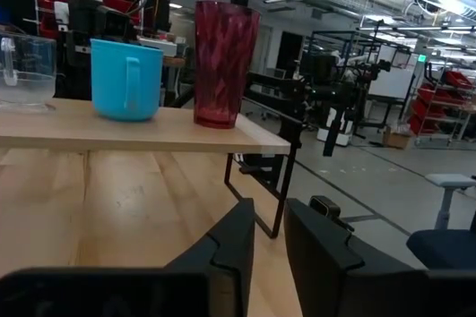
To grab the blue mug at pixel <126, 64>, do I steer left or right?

Left

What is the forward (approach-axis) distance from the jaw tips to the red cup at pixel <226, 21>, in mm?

302 mm

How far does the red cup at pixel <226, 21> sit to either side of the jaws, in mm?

Left by 38 mm

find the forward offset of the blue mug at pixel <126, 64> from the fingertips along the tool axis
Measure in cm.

25.4 cm

